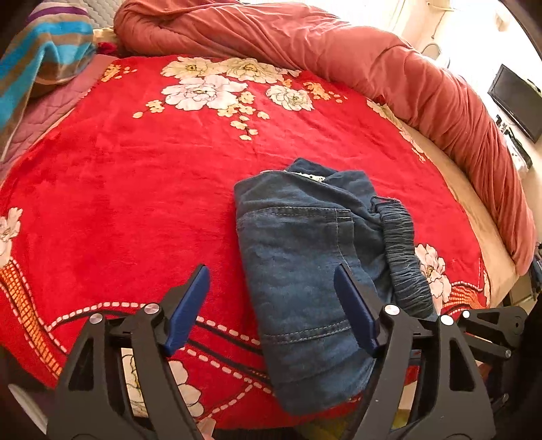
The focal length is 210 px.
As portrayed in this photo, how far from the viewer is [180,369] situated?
0.109 m

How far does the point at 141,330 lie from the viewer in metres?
0.058

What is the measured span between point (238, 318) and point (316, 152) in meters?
0.248

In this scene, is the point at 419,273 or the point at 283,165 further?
the point at 283,165

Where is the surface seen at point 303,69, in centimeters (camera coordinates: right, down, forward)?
(9.5, -42.9, 49.2)

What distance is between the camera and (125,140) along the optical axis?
0.220 m

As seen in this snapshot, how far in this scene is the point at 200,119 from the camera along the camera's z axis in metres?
0.274

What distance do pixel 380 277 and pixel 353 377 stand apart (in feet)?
0.266

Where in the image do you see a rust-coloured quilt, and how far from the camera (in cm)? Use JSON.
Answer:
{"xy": [389, 64], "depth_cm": 47.5}

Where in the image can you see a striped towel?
(44,50)

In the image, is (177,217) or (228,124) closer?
(177,217)

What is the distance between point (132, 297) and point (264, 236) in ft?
0.386

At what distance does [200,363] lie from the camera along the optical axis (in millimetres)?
116

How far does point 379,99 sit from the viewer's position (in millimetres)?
534

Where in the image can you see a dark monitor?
[516, 101]

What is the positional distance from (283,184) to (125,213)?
6.09 inches

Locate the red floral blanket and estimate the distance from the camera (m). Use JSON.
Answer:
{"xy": [135, 176], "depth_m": 0.194}

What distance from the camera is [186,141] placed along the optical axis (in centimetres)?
24.2

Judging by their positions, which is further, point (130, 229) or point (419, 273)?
point (130, 229)

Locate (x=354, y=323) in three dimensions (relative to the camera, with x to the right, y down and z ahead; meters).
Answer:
(0.039, 0.049, 0.081)

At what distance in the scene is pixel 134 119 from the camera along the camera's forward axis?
246mm
